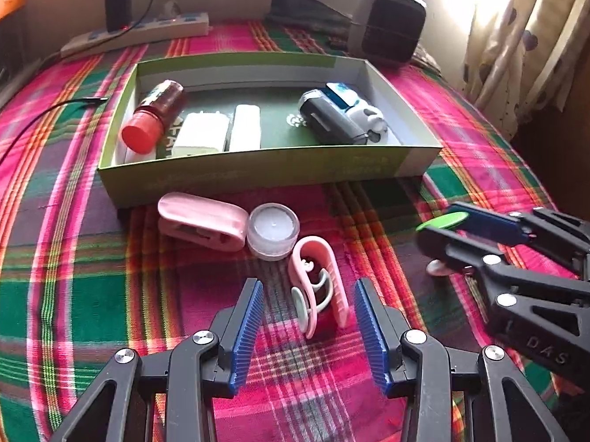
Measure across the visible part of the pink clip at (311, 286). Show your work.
Real size ≈ 2.5 cm
Endpoints: (291, 292), (341, 278)
Apparent size = √((341 - 291)² + (292 - 278)²) = 52 px
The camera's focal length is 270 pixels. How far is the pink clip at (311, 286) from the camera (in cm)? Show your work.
Depth = focal length · real size / apparent size = 270 · 2.5 / 52 = 13.0 cm
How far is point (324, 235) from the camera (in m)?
0.163
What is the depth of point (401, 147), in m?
0.178
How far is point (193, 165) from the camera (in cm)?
13.4
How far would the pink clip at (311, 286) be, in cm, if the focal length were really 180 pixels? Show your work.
Depth = focal length · real size / apparent size = 180 · 2.5 / 52 = 8.7 cm
